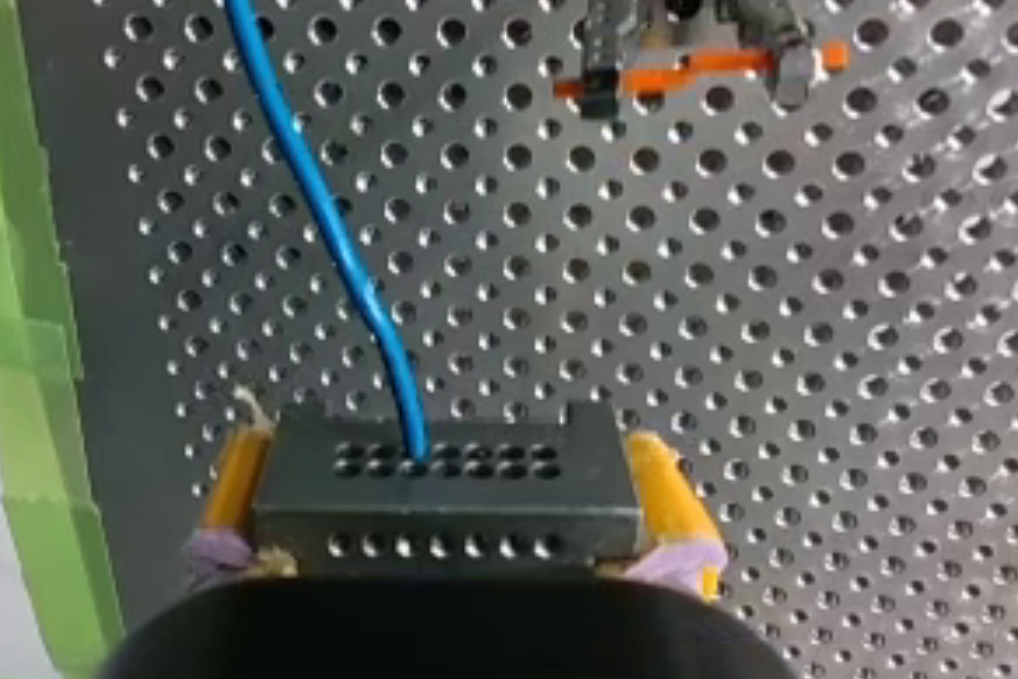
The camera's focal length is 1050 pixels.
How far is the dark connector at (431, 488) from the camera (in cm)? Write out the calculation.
Actual size: about 4.1 cm
Edge pixels: (250, 488), (631, 488)
Size in the image = 631 - 250 = 381 px
Depth = focal length * actual size / size in the image = 1050 * 4.1 / 381 = 11.3 cm
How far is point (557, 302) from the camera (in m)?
0.361
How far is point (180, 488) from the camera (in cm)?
43.4
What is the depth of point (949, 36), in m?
0.301
